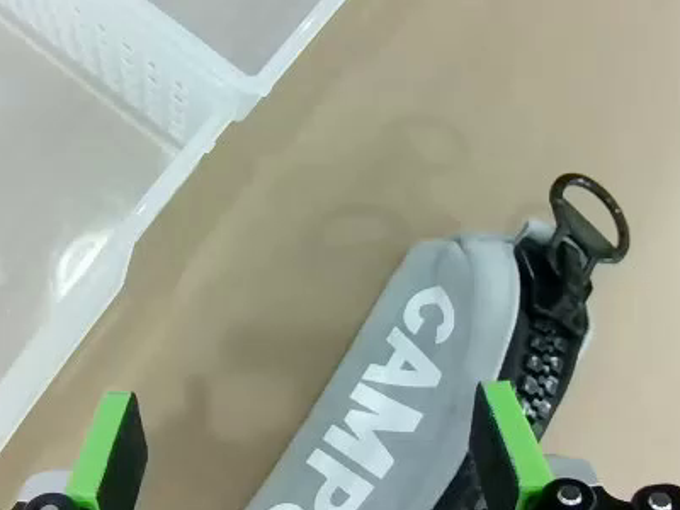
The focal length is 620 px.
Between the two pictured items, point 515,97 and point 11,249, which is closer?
point 11,249

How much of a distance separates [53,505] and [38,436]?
0.542ft

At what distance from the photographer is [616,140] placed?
0.310m

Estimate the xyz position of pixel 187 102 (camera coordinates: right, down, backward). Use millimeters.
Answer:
(-55, -55, -216)

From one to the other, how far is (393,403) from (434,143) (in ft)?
0.404

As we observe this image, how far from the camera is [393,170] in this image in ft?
0.918

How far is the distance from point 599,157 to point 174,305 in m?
0.226

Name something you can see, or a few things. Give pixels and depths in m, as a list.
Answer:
- pouch (417, 335): 0.242 m

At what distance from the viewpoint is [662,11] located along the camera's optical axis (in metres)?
0.330

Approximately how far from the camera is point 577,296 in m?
0.206

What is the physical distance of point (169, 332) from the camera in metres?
0.251

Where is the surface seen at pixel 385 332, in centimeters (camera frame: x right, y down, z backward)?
(1.9, 3.2, -25.5)

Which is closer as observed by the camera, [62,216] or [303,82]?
[62,216]

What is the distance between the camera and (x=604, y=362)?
0.295 metres

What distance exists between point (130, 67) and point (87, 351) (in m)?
0.118

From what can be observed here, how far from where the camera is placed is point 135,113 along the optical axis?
0.253m

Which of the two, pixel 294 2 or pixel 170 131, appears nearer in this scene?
pixel 170 131

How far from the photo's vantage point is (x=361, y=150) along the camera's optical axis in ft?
0.910
